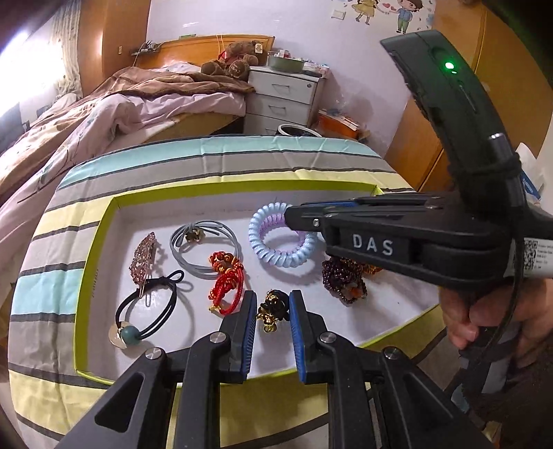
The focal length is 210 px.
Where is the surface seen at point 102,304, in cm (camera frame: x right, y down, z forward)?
(-12.3, 4.5, 11.1)

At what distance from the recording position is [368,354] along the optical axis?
7.1 centimetres

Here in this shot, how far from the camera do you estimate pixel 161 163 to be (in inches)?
9.42

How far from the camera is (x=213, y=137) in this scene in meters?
0.296

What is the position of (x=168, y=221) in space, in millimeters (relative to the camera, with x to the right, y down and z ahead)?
(-97, -18, 177)

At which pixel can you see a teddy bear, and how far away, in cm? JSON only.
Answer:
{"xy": [235, 63], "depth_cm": 86.3}

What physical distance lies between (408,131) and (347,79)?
0.571 metres

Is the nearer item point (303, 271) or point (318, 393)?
point (318, 393)

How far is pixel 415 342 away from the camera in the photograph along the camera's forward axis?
5.46 inches

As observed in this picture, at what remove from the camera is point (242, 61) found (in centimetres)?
86.6

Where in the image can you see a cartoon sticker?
(384,11)

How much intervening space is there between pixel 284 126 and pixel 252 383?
118.8 centimetres

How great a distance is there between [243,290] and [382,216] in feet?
0.351

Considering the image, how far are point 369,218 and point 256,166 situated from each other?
211mm

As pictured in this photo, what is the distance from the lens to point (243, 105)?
3.312 feet

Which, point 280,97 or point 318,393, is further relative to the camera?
point 280,97

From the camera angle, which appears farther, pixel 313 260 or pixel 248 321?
pixel 313 260

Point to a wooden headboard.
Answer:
(207, 49)

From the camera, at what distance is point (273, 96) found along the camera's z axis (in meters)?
0.992

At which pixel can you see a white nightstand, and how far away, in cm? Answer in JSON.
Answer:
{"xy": [284, 101], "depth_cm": 100.1}

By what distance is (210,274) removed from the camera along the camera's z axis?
0.152 m
